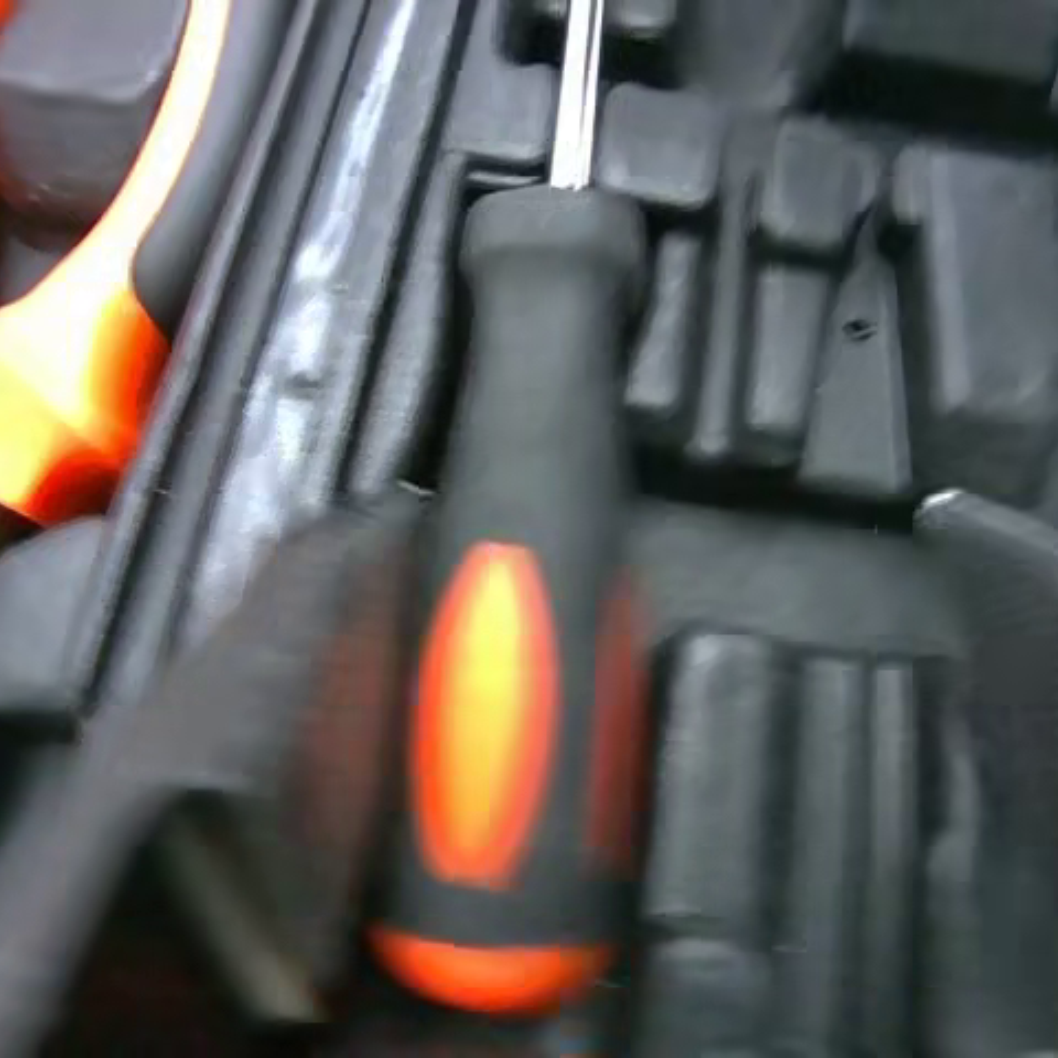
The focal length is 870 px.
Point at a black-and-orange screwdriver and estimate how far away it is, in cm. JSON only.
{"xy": [514, 843], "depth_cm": 8.0}
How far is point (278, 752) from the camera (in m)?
0.061
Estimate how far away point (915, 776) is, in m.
0.106
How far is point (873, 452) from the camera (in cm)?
11.7
